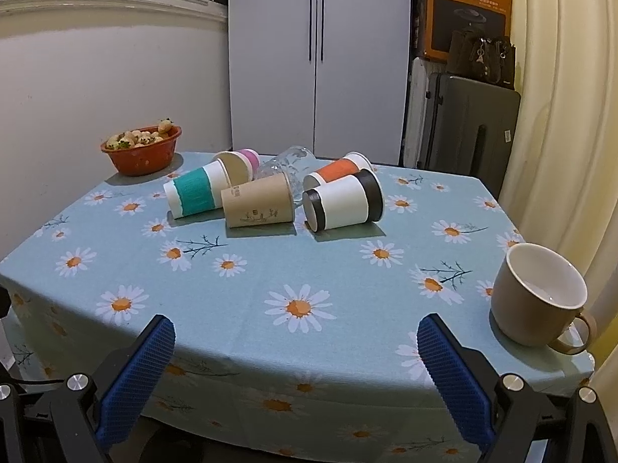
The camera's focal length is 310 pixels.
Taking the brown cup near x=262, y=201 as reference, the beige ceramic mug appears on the right side in the photo.
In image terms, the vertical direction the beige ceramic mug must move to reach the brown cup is up.
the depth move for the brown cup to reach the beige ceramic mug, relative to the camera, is closer
